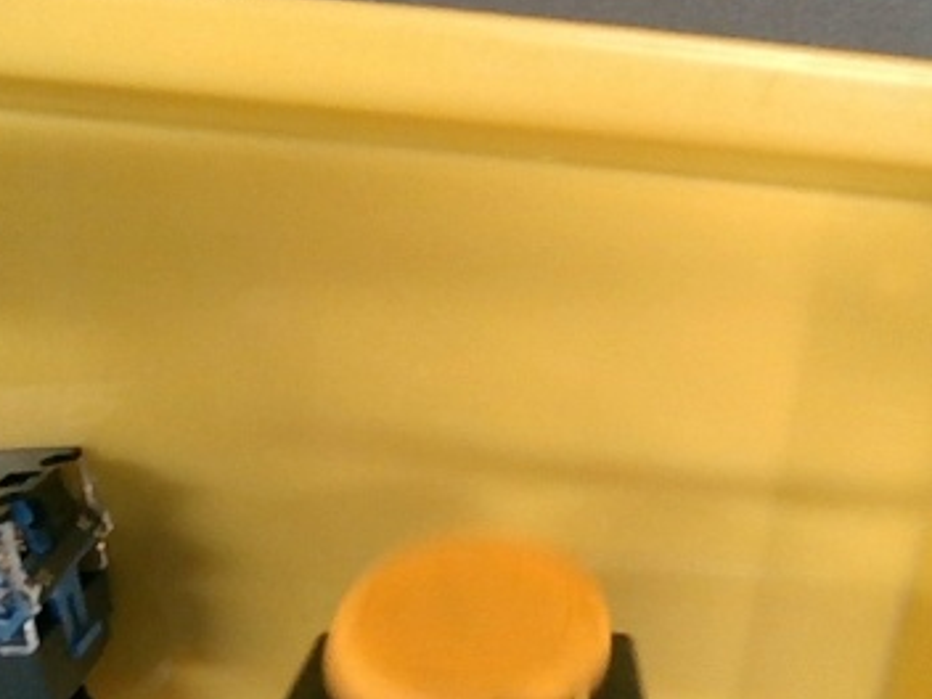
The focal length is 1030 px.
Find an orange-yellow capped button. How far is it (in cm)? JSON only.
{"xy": [469, 634], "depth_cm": 13.7}
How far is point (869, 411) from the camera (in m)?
0.187
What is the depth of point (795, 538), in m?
0.196
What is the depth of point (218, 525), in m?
0.196
